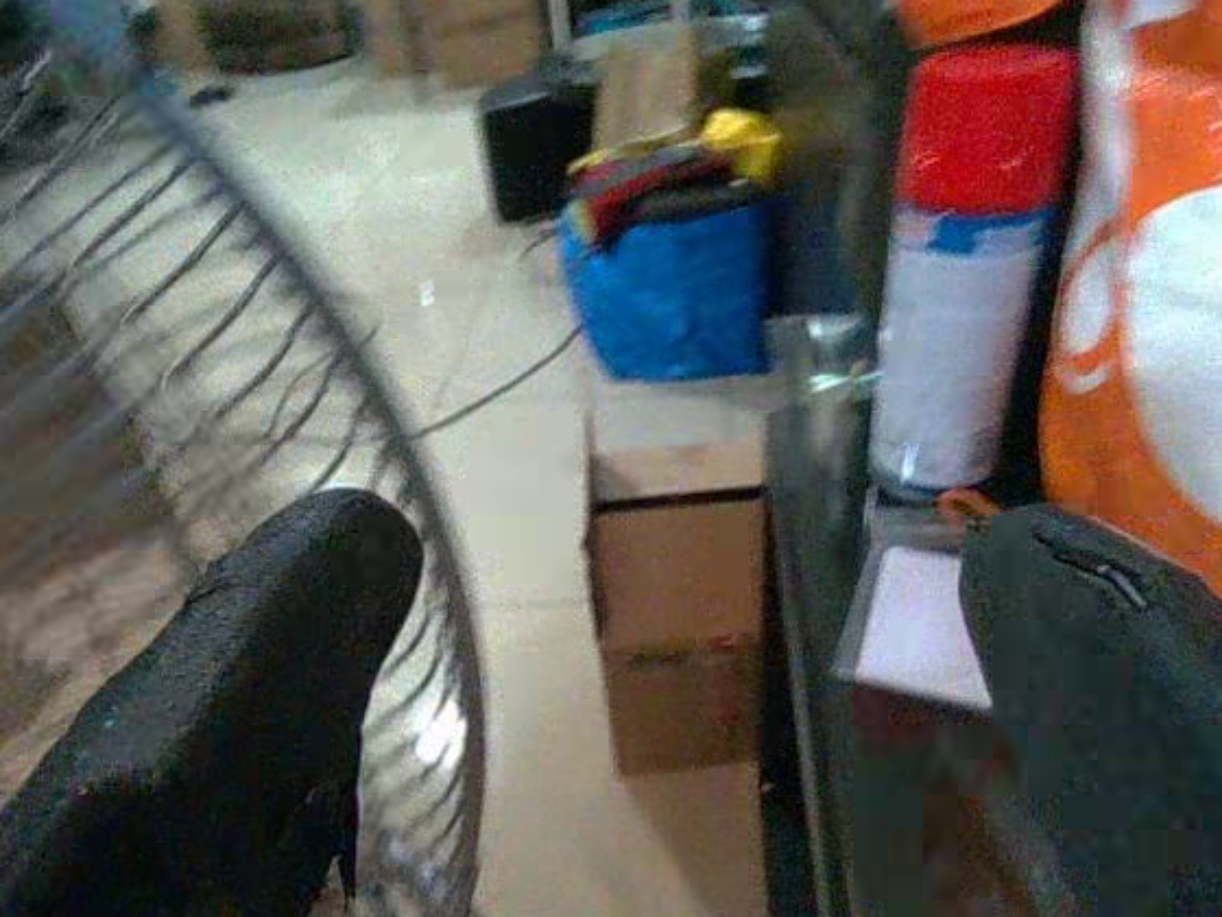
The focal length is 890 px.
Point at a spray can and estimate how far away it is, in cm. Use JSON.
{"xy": [989, 118], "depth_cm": 32.5}
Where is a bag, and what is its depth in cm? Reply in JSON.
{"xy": [1172, 409], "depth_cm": 27.8}
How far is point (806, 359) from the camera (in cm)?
55.7
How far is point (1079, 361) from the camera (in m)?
0.313
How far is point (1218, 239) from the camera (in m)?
0.253
